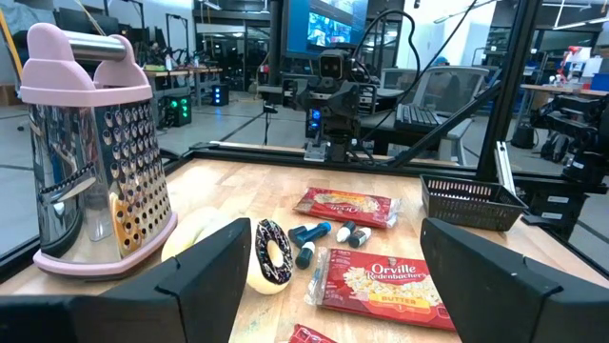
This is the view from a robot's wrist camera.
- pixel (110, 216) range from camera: 0.32 m.
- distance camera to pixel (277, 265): 0.33 m.
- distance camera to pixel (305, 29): 1.16 m.
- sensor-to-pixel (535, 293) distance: 0.06 m.
